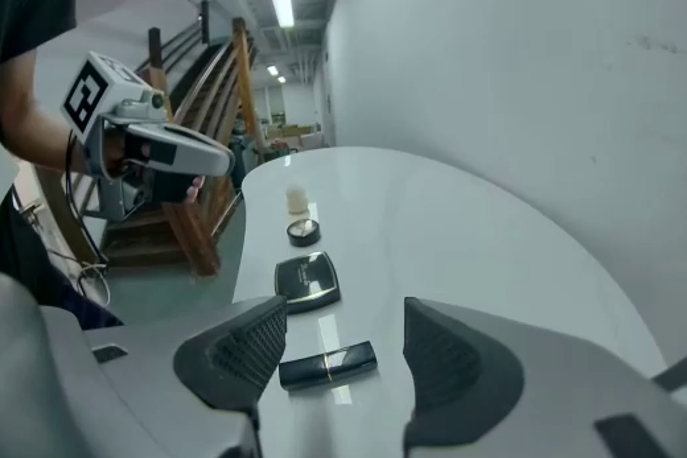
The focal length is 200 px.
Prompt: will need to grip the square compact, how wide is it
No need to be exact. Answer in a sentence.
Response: A grasp on the square compact requires a jaw opening of about 67 millimeters.

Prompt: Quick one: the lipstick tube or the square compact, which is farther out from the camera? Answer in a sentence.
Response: Of the square compact and the lipstick tube, the camera is farther from the square compact.

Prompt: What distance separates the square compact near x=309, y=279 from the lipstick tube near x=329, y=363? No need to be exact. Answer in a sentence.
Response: The distance from the square compact to the lipstick tube is 91 millimeters.

